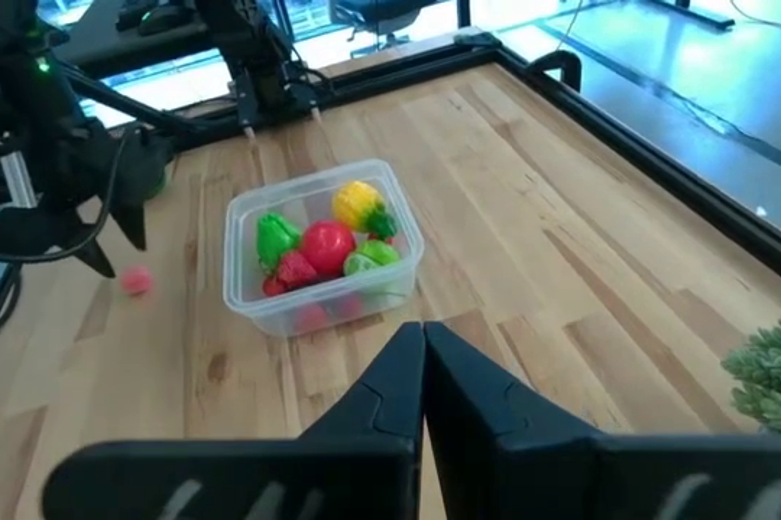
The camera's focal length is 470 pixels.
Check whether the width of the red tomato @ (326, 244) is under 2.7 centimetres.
No.
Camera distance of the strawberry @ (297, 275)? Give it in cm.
43.5 centimetres.
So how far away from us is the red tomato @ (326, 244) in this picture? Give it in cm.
43.4 centimetres.
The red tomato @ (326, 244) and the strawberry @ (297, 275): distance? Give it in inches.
1.5 inches.
